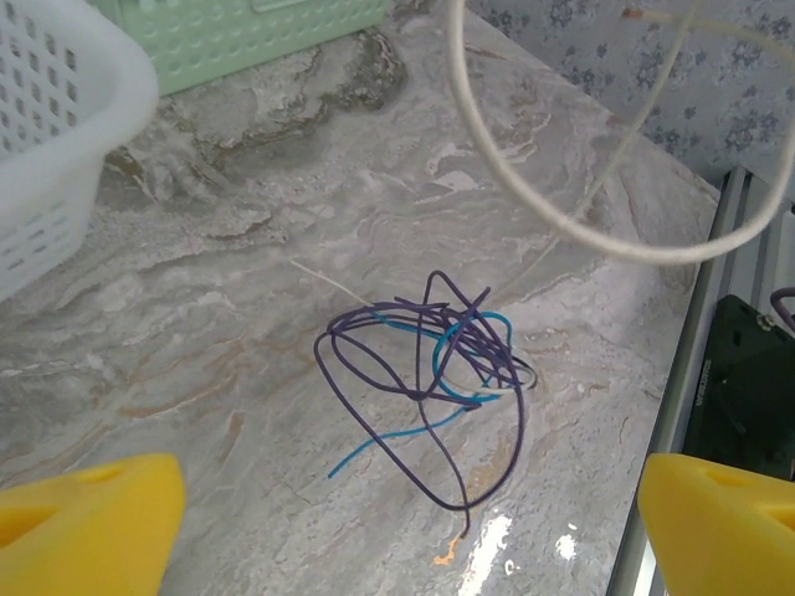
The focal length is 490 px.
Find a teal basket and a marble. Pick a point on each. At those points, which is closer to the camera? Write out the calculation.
Teal basket: pixel (196, 42), depth: about 29.6 cm
Marble: pixel (327, 158), depth: about 33.2 cm
Comparison: 29.6 < 33.2
Closer: teal basket
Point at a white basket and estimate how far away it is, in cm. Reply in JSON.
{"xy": [78, 83], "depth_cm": 19.2}
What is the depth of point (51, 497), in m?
0.073
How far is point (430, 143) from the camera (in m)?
0.375
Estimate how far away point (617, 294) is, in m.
0.359
